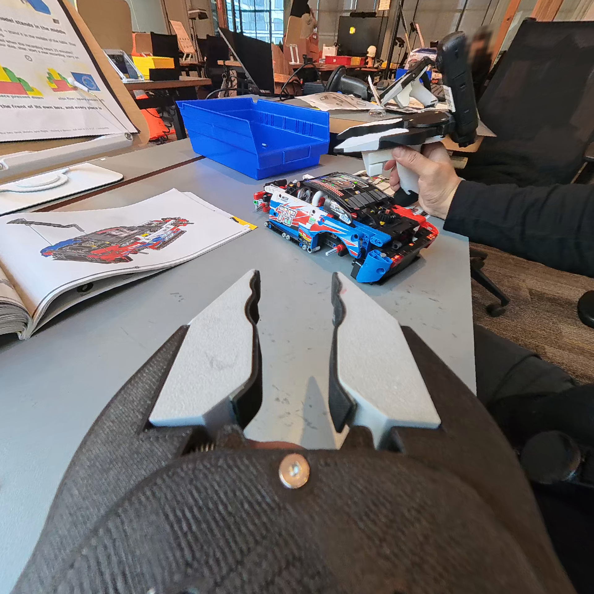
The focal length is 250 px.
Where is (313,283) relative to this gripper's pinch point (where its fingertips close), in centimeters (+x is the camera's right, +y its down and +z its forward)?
(1.9, 0.0, 12.6)

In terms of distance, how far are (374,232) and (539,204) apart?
240 mm

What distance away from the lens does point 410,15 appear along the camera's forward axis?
4.981 m

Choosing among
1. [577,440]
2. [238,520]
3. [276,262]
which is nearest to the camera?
[238,520]

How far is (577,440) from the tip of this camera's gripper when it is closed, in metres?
0.246

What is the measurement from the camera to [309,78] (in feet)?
4.515

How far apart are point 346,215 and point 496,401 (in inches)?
10.77

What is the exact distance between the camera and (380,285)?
0.280 m

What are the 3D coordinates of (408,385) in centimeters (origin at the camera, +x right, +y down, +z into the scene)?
(3.2, 2.5, 7.1)

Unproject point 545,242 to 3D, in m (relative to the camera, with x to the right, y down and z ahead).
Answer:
(0.321, -0.070, 0.321)

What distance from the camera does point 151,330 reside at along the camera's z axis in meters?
0.222

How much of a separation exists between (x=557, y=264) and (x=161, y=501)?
1.547 ft

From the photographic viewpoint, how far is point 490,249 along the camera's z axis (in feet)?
5.422

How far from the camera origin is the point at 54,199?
0.402 metres

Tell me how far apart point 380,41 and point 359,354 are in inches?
286.44

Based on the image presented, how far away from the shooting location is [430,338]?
0.228m

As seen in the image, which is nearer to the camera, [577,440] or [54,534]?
[54,534]

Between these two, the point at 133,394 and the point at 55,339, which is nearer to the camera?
the point at 133,394

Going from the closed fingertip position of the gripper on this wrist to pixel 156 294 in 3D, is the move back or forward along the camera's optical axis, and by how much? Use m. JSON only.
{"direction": "forward", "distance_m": 0.103}

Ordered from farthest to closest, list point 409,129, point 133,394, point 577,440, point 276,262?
1. point 409,129
2. point 276,262
3. point 577,440
4. point 133,394

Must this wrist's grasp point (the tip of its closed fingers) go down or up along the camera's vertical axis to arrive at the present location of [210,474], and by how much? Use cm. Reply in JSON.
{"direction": "down", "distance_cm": 5.0}

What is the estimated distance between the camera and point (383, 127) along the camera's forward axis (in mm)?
390

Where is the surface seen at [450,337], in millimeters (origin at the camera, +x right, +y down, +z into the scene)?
(142, 37, 231)

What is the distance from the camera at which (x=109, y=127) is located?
1.343 ft

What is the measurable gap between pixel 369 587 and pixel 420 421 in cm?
3.4

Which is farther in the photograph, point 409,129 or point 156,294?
point 409,129

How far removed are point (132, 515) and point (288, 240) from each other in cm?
31.6
